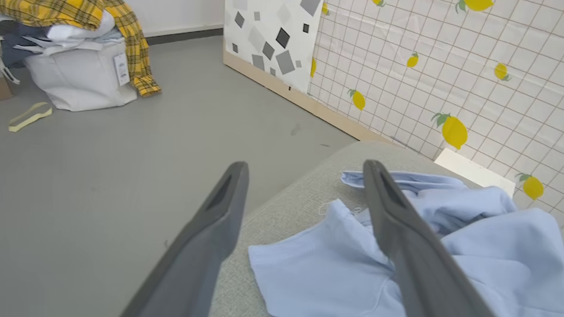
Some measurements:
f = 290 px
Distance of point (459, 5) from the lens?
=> 72.8 centimeters.
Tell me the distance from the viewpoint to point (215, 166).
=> 95.8 centimeters.
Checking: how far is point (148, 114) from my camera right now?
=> 115.6 centimeters.
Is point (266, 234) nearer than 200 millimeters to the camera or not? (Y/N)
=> N.
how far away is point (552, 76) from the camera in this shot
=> 65.5 centimeters.
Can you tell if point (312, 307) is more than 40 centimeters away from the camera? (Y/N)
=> N.
